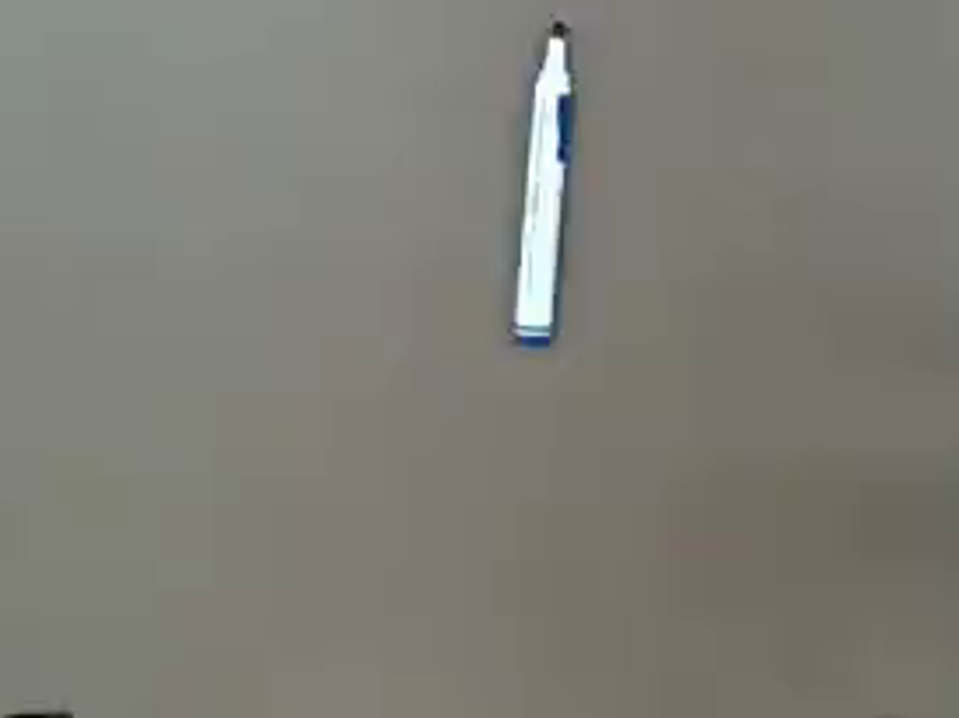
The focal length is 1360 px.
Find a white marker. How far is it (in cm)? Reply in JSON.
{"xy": [554, 89], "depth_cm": 57.6}
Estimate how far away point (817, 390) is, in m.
0.592
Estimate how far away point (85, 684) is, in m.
0.618
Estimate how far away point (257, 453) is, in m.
0.603
